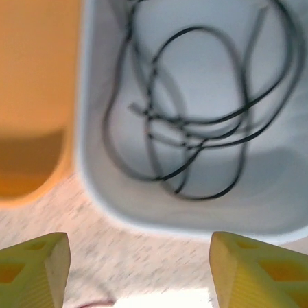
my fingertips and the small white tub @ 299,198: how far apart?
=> 4.9 in, roughly.
